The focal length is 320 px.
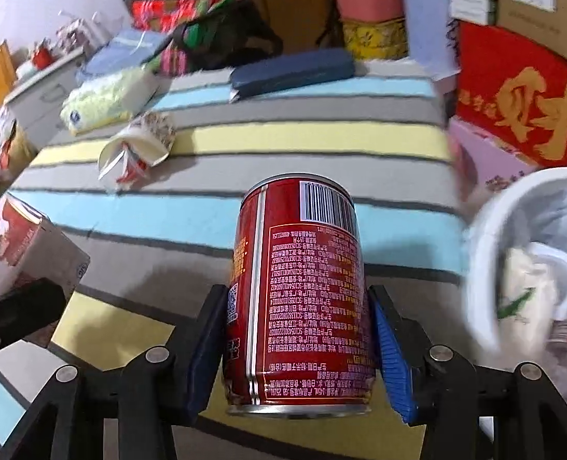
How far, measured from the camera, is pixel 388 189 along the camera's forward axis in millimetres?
199

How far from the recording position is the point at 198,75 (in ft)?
1.34

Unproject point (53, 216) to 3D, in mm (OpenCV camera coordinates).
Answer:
(-236, -10, 266)

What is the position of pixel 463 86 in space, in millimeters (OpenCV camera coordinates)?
(492, -390, 709)

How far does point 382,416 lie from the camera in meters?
0.11

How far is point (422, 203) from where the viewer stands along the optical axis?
185mm

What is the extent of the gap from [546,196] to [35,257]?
30.0cm

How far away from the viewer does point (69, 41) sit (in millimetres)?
928

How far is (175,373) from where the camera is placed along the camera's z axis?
0.07 m

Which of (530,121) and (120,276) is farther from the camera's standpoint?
(530,121)

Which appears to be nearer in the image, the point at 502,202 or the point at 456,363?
the point at 456,363

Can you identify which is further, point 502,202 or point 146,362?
point 502,202

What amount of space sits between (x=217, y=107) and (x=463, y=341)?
1.044 feet

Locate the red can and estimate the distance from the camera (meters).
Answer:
(302, 296), 0.085 meters

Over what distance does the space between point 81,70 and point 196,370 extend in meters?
1.04

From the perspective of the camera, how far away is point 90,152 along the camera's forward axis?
1.109ft

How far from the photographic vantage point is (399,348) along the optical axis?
0.07 metres

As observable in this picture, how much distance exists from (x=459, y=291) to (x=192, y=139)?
26.3 centimetres
